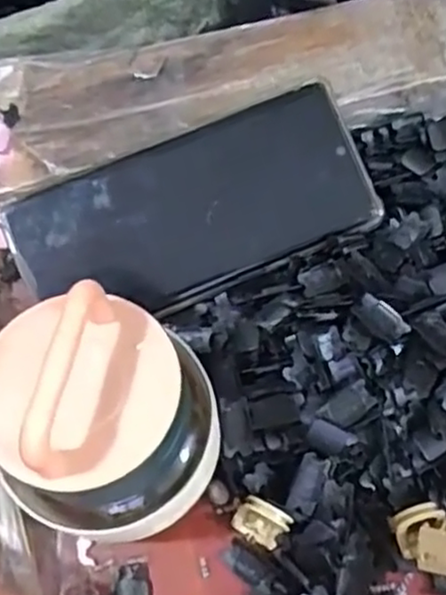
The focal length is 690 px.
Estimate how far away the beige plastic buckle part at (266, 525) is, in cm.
28.4
